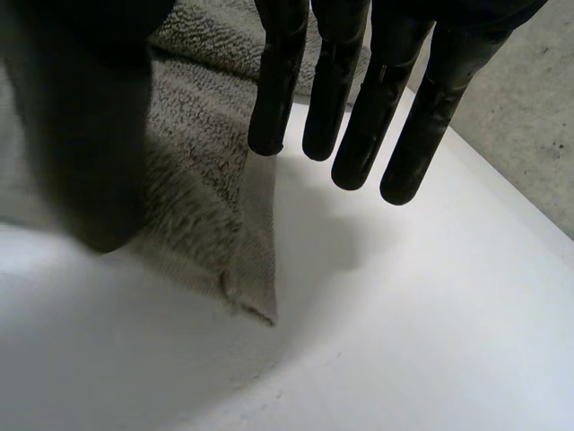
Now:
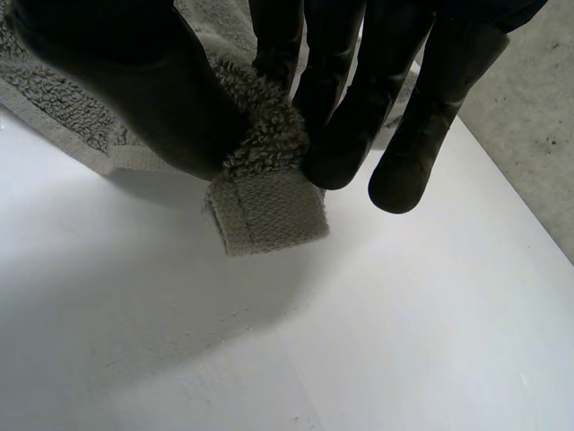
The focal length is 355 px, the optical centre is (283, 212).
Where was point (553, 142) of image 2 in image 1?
[561, 146]
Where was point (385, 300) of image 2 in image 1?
[440, 333]
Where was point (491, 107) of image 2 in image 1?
[489, 118]
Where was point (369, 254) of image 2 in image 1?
[408, 277]
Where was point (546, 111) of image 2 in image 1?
[547, 116]
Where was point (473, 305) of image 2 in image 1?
[535, 330]
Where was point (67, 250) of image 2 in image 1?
out of view
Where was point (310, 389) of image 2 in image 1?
out of view
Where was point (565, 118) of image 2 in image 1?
[569, 120]
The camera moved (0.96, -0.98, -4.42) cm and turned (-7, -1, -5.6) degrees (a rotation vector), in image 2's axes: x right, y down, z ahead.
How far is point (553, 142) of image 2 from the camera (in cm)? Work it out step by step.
Match in image 1: (561, 146)
Lens distortion: small
Corrected for the turn = (561, 146) rotated by (7, 1, 5.6) degrees = (586, 128)
Shift in x = 586 - 553 = 33 px
Pixels from centre = 586 - 283 = 303 px
Depth = (focal length * move right - pixels from centre * move ahead) / shift = (355 * 0.96 - 303 * (-4.42)) / 33 = (340.8 - (-1339.26)) / 33 = 1680.06 / 33 = 50.9 cm
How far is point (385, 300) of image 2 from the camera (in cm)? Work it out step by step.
Match in image 1: (440, 333)
Lens distortion: small
Corrected for the turn = (440, 333) rotated by (7, 1, 5.6) degrees = (432, 301)
Shift in x = 432 - 385 = 47 px
Pixels from centre = 432 - 283 = 149 px
Depth = (focal length * move right - pixels from centre * move ahead) / shift = (355 * 0.96 - 149 * (-4.42)) / 47 = (340.8 - (-658.58)) / 47 = 999.38 / 47 = 21.3 cm
